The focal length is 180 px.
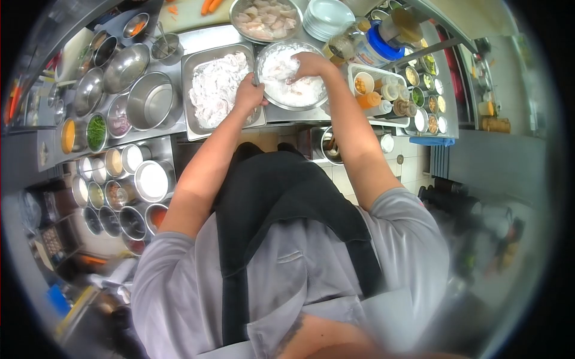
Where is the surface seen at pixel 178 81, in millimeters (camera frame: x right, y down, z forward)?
(-377, -334, 549)

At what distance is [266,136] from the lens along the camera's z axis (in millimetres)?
1414

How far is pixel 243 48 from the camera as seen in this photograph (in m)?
0.561

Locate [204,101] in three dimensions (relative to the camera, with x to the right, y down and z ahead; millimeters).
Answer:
(-263, -245, 571)

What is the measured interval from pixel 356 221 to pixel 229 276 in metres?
0.177

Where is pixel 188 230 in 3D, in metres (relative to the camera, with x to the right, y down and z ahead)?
(-0.166, 0.108, 0.290)

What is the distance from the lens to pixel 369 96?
53.2 centimetres

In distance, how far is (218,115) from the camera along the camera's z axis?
0.579 m

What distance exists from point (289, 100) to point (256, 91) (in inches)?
6.70

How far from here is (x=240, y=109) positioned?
0.434 metres

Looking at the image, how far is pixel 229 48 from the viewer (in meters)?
0.556

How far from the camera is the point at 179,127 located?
0.602m

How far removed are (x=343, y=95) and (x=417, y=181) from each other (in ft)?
6.810

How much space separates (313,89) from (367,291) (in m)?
0.619

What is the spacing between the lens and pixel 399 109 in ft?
1.748

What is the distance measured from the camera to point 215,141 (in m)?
0.400

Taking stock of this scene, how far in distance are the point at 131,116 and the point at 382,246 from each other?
745 mm

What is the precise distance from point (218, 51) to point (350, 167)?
23.74 inches
